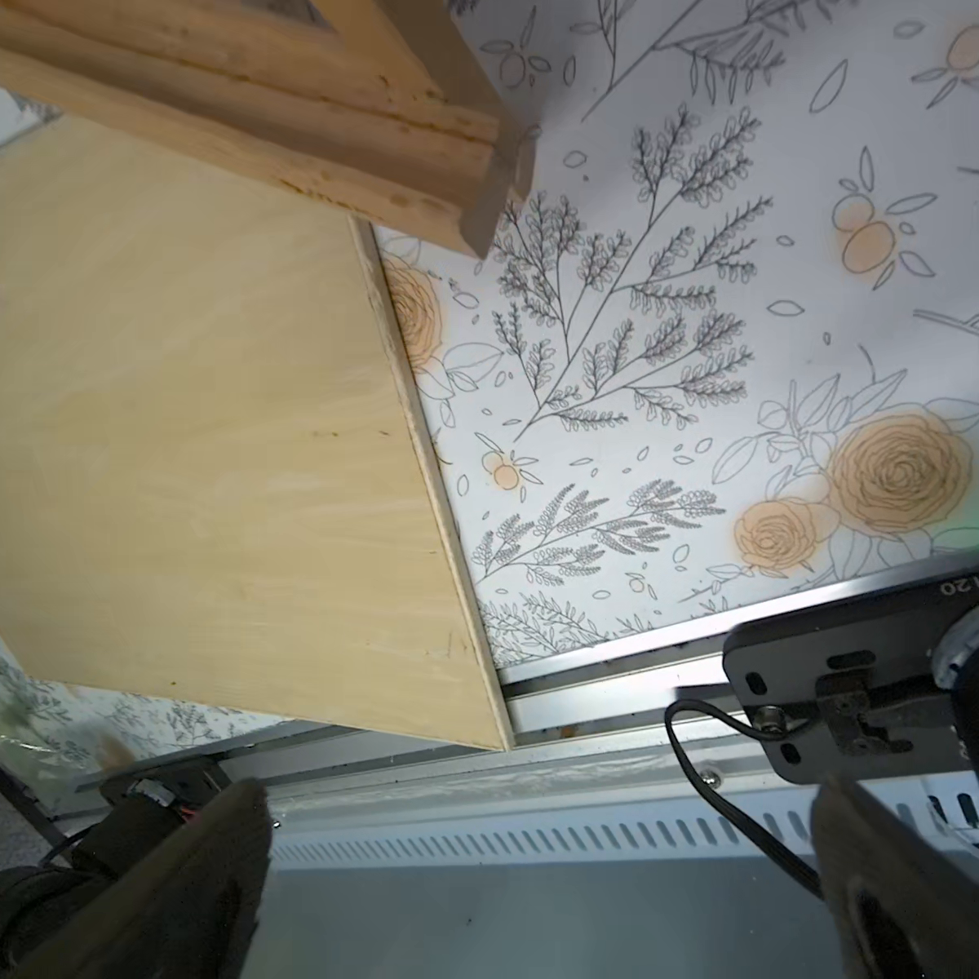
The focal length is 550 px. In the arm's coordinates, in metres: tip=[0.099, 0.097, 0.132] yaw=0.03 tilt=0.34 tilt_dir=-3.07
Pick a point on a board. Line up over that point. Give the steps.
Board: pixel (126, 426)
Spot straight below the gripper: (657, 478)
Offset right in the picture: about -0.276 m
Offset up in the picture: about -0.015 m, ignoring height (the point only appears above the landing spot because of the viewpoint)
Picture right, in the arm's axes = (cos(yaw), sin(yaw)) = (cos(0.03), sin(0.03)) = (1.000, 0.030)
Picture up, in the arm's axes = (-sin(yaw), cos(yaw)) = (-0.030, 1.000)
Move = offset right * picture right + offset up * picture up = -0.276 * (1.000, 0.030) + (-0.015) * (-0.030, 1.000) = (-0.276, -0.023) m
New position = tip + move = (0.099, 0.097) + (-0.276, -0.023) = (-0.177, 0.074) m
Length of the move = sqrt((-0.276)^2 + (-0.023)^2) = 0.277 m
Lined up already (within 0.02 m)? 0.277 >= 0.02, so no
